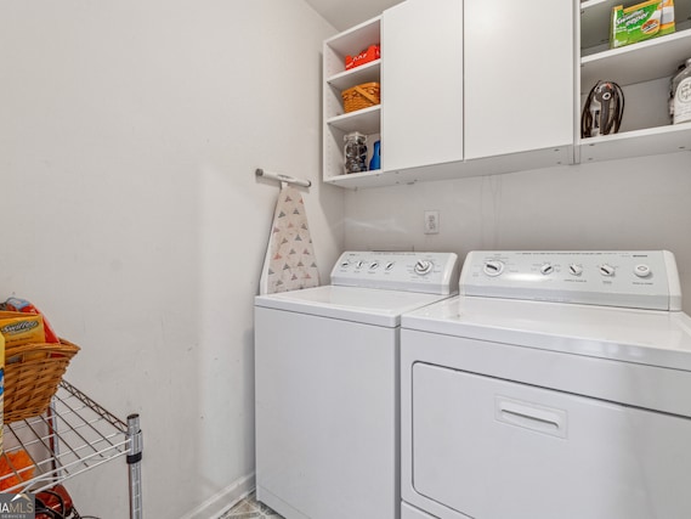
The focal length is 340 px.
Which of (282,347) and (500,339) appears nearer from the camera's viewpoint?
(500,339)

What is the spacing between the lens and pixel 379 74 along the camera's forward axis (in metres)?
1.84

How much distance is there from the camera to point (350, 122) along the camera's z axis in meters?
1.91

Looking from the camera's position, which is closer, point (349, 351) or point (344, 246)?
point (349, 351)

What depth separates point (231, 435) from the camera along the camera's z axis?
1.50m

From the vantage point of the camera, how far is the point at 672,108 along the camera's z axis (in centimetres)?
120

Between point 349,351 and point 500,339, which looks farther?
point 349,351

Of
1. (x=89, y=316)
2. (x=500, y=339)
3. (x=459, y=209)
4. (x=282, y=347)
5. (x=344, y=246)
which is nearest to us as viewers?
(x=500, y=339)

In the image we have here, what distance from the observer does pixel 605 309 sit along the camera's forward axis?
1168mm

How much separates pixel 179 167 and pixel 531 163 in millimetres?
1466

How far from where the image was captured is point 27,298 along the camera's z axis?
0.94 meters

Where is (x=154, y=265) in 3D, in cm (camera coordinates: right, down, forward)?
(-69, 2, 124)

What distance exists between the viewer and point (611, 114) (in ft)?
4.11

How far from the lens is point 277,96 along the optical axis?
171cm

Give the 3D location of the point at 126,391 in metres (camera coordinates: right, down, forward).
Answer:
(-0.75, 0.45, 1.16)

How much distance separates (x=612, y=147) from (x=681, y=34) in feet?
1.18

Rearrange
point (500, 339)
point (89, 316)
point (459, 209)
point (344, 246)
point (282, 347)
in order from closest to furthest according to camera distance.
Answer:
1. point (500, 339)
2. point (89, 316)
3. point (282, 347)
4. point (459, 209)
5. point (344, 246)

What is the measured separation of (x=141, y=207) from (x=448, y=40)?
141cm

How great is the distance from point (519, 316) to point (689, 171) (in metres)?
0.95

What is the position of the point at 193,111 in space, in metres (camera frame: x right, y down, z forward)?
(-0.60, -0.58, 1.34)

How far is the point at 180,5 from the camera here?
1.30 metres

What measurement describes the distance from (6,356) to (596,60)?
1.88 m

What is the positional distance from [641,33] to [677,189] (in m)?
0.59
